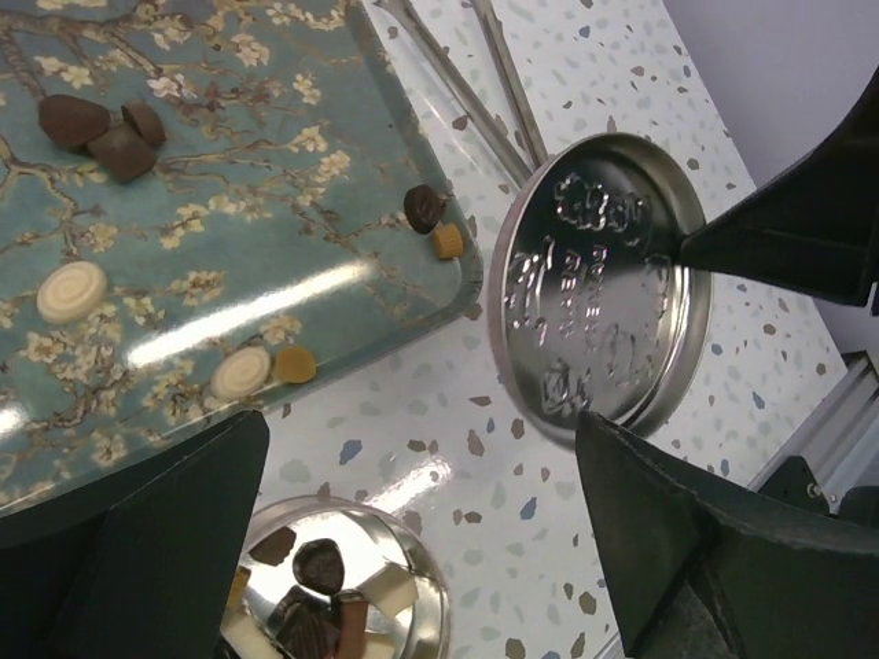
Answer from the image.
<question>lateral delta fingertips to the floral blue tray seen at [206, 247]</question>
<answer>left: 14.1cm</answer>
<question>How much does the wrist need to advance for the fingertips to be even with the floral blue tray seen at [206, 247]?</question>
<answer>18.1cm</answer>
